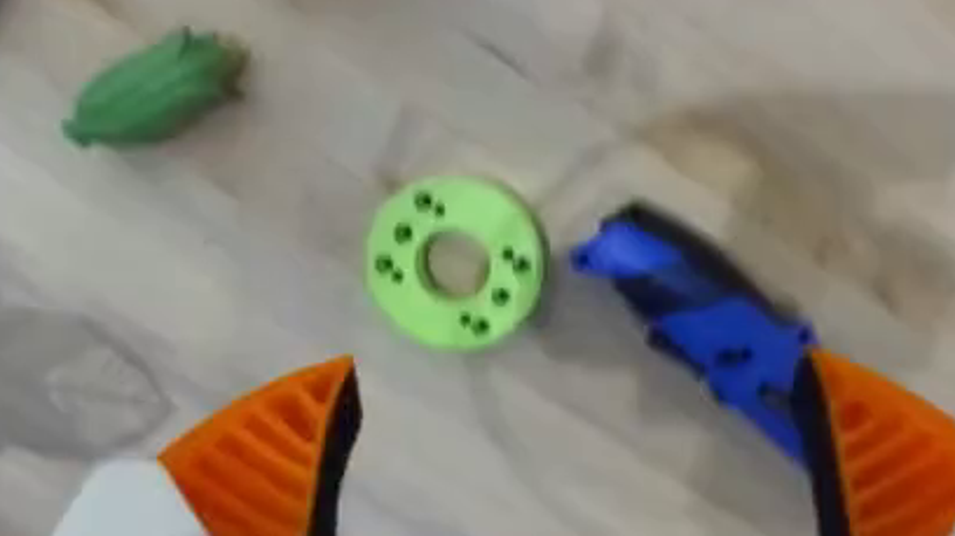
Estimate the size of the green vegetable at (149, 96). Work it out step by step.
True size ≈ 9.5 cm
Edge pixels: (70, 138), (244, 47)
Size in the image = √((244 - 70)² + (138 - 47)²) = 196 px
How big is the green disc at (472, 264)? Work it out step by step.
True size ≈ 8.8 cm
Edge pixels: (368, 264), (541, 264)
Size in the image = 541 - 368 = 173 px
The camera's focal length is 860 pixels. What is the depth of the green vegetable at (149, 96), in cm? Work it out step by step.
Distance from the camera = focal length · true size / size in the image = 860 · 9.5 / 196 = 41.7 cm
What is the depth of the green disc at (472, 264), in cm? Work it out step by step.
Distance from the camera = focal length · true size / size in the image = 860 · 8.8 / 173 = 43.7 cm
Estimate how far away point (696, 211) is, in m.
0.426
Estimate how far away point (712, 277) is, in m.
0.398
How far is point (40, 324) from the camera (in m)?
0.473
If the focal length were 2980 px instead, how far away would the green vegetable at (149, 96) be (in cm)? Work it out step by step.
Distance from the camera = focal length · true size / size in the image = 2980 · 9.5 / 196 = 144.4 cm
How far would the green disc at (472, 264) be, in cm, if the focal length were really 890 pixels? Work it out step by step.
Distance from the camera = focal length · true size / size in the image = 890 · 8.8 / 173 = 45.3 cm
